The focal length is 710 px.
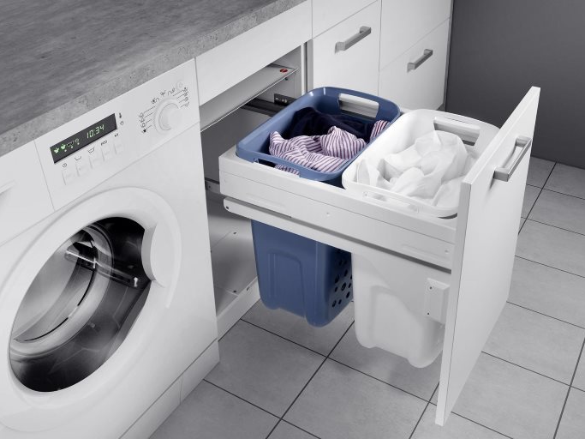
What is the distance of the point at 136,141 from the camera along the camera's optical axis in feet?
4.55

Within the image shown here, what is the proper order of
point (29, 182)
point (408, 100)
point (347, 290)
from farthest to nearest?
point (408, 100), point (347, 290), point (29, 182)

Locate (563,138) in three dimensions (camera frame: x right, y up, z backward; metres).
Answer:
(1.07, 0.32, -2.81)

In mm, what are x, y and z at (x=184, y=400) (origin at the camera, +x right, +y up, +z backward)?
(-285, -479, -1874)

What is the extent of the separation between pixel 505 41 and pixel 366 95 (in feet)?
3.87

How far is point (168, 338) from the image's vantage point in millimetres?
1691

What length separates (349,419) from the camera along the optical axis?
1.80 metres

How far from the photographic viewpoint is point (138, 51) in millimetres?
1406

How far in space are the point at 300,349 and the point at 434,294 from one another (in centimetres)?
63

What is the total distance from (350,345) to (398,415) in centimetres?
27

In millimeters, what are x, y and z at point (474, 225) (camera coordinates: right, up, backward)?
(343, -10, -1334)

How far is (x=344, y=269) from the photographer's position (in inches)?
72.0

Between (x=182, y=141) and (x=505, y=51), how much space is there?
1.73 metres

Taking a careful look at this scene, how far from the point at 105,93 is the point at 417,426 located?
1.11 meters

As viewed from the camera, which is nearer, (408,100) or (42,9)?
(42,9)

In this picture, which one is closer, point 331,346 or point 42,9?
point 42,9

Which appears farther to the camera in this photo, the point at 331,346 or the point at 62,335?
the point at 331,346

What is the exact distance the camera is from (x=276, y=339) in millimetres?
2049

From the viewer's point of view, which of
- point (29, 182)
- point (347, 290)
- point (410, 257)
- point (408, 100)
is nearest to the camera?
point (29, 182)

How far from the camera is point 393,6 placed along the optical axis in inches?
92.1

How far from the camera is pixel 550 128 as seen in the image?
9.24 feet

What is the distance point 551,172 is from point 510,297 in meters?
0.82

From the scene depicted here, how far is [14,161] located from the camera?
1.14 metres
